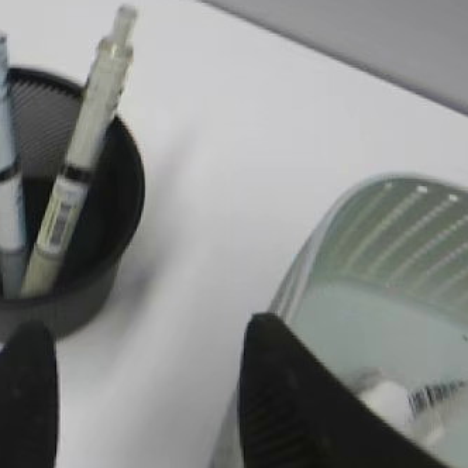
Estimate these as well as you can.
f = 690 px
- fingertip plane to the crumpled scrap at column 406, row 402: 143 mm.
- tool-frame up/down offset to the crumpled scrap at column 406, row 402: Down 123 mm.
